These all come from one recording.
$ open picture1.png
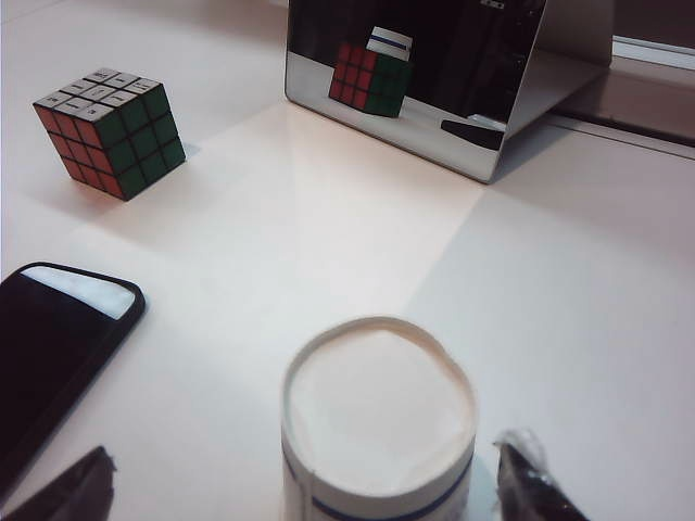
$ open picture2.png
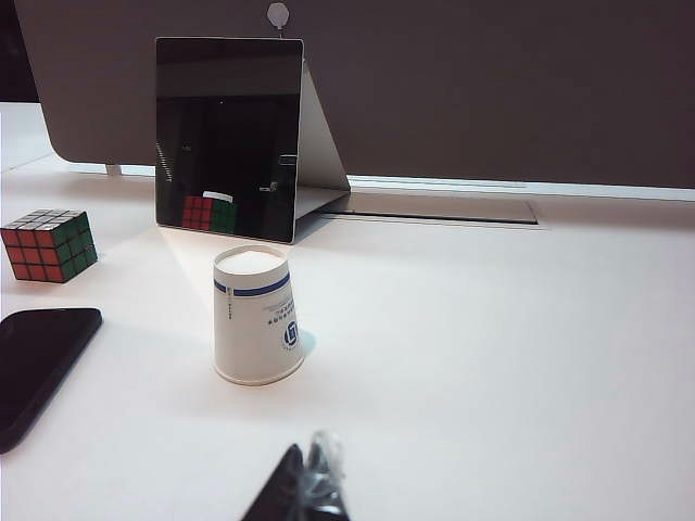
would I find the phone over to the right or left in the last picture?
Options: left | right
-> left
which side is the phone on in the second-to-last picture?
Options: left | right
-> left
